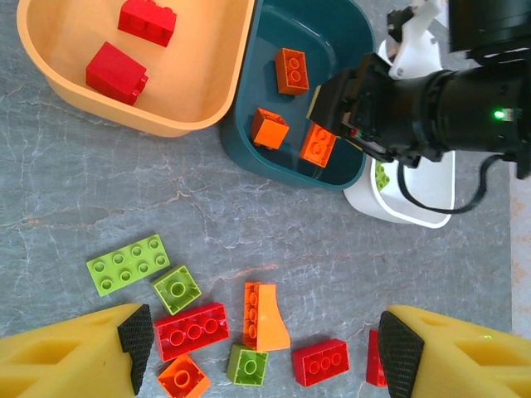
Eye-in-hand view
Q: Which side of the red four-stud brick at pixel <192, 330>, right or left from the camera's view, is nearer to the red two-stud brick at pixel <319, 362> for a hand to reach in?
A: Right.
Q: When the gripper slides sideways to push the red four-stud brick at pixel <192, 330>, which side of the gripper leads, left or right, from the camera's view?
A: Left.
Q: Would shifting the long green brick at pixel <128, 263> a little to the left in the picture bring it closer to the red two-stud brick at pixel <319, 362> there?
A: No.
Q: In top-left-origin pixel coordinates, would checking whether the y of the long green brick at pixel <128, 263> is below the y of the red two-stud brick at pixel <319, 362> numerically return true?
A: Yes.
